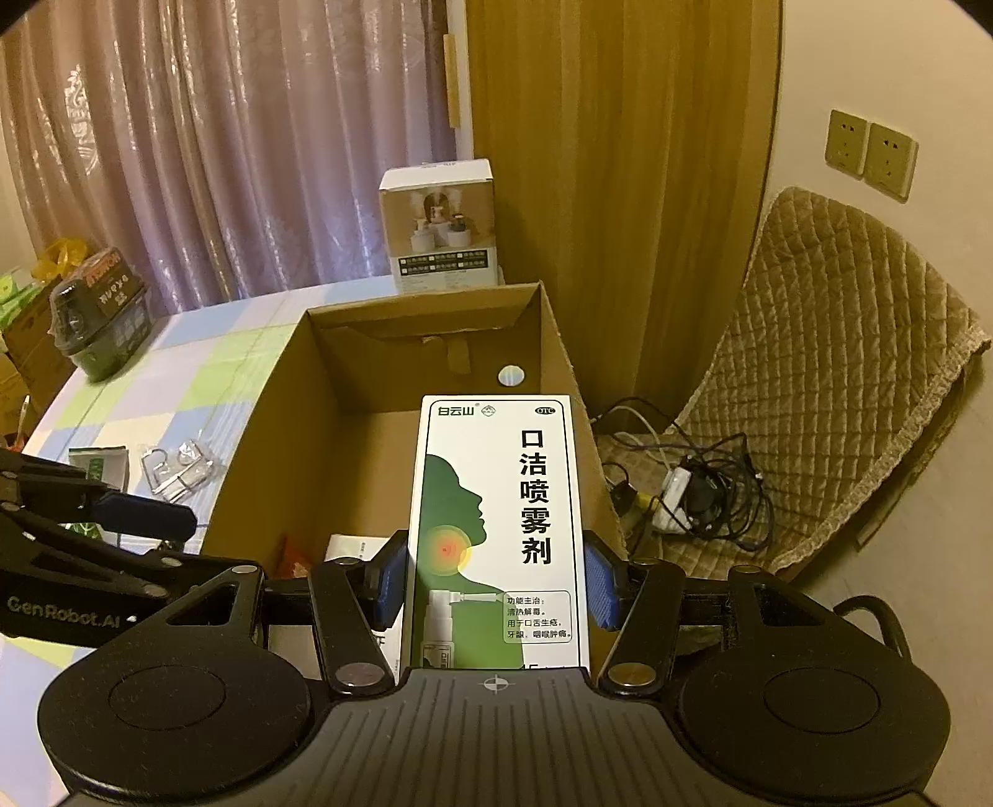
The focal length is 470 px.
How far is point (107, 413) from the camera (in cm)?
50.7
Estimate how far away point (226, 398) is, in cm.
50.9
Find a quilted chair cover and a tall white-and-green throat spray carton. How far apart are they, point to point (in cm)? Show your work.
Quilted chair cover: pixel (838, 373), depth ≈ 48.3 cm
Tall white-and-green throat spray carton: pixel (497, 528), depth ≈ 13.2 cm
Difference across the image ≈ 46.0 cm
Depth difference = 48.3 − 13.2 = 35.1 cm
Straight-line distance = √(difference across the image² + depth difference²) = √(46.0² + 35.1²) = 57.9 cm
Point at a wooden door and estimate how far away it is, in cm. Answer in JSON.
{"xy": [621, 187], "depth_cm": 64.3}
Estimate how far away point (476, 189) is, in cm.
48.3
